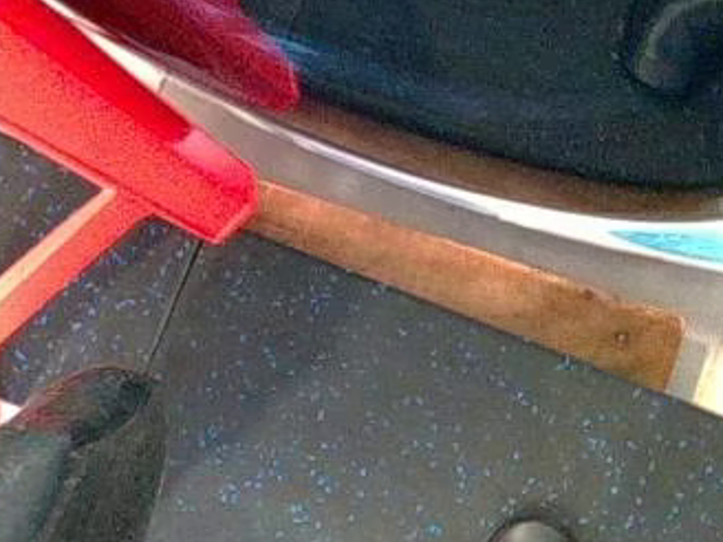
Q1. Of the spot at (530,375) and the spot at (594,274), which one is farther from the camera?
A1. The spot at (594,274)

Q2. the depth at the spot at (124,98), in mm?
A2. About 513 millimeters

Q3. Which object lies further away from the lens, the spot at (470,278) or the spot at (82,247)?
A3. The spot at (470,278)

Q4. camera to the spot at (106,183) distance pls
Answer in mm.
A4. About 544 millimeters

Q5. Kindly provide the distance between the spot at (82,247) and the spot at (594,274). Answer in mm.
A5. About 424 millimeters

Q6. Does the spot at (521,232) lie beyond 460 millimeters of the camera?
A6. Yes

